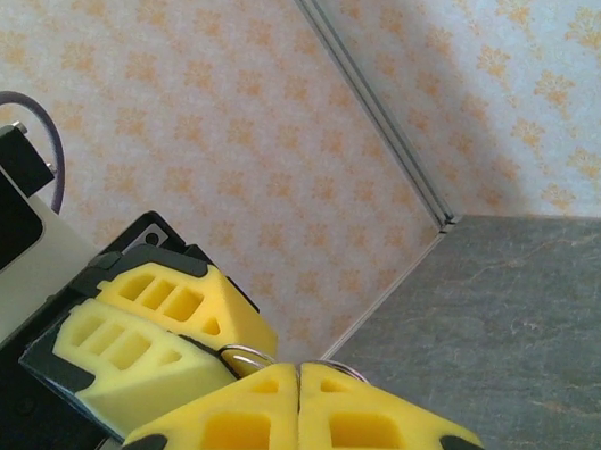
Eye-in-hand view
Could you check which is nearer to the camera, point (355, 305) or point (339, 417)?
point (339, 417)
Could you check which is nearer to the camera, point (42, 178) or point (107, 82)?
point (42, 178)
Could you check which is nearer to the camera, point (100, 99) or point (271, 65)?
point (100, 99)
